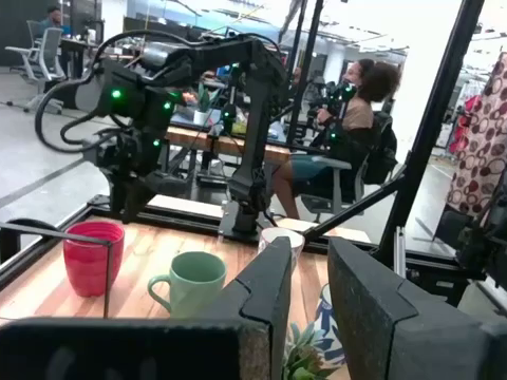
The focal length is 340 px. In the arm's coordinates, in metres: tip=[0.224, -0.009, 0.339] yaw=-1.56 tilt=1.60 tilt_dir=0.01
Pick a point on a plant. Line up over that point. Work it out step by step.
Plant: at (302, 362)
Where the gripper would land: below the image
Offset right in the image ≈ 0.061 m
Offset up in the image ≈ 0.216 m
Image right, in the arm's axes = (cos(yaw), sin(yaw)) = (cos(-1.56), sin(-1.56)) = (0.011, -1.000)
Image up, in the arm's axes = (-sin(yaw), cos(yaw)) = (1.000, 0.011)
Move = offset right * image right + offset up * image up = 0.061 * (0.011, -1.000) + 0.216 * (1.000, 0.011) = (0.217, -0.059) m
Target = tip + move = (0.224, -0.009) + (0.217, -0.059) = (0.441, -0.068) m
Distance to move = sqrt(0.217^2 + (-0.059)^2) = 0.225 m
Already lined up (within 0.02 m)? 0.225 >= 0.02, so no
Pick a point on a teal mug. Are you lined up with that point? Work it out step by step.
Teal mug: at (187, 285)
Where the gripper would land: below the image
Offset right in the image ≈ -0.102 m
Offset up in the image ≈ 0.335 m
Image right, in the arm's axes = (cos(yaw), sin(yaw)) = (cos(-1.56), sin(-1.56)) = (0.011, -1.000)
Image up, in the arm's axes = (-sin(yaw), cos(yaw)) = (1.000, 0.011)
Move = offset right * image right + offset up * image up = -0.102 * (0.011, -1.000) + 0.335 * (1.000, 0.011) = (0.334, 0.106) m
Target = tip + move = (0.224, -0.009) + (0.334, 0.106) = (0.558, 0.097) m
Distance to move = sqrt(0.334^2 + 0.106^2) = 0.350 m
Lined up (within 0.02 m)? 0.350 >= 0.02, so no
